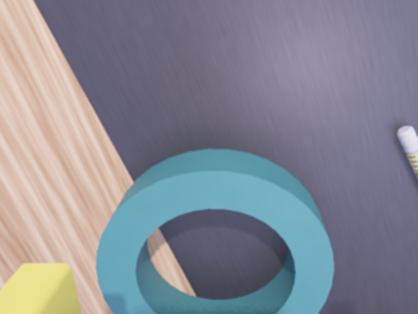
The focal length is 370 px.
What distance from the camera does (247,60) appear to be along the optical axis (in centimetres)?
15.9

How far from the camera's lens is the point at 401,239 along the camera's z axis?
19.0 centimetres

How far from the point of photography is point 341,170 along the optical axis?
6.93 inches

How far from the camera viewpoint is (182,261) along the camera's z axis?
20.5 centimetres

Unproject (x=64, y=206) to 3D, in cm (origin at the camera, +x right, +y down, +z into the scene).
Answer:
(-7.2, 2.5, 19.7)

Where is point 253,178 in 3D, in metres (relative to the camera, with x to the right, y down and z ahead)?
(0.019, 0.009, 0.155)

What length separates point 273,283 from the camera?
0.20 metres

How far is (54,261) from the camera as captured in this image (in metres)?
0.21

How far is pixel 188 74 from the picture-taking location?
164 mm

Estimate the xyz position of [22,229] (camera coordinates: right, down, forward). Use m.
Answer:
(-0.095, 0.038, 0.204)

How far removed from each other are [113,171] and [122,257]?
41mm

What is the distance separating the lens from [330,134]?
16.9 centimetres

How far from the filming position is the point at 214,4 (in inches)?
5.96
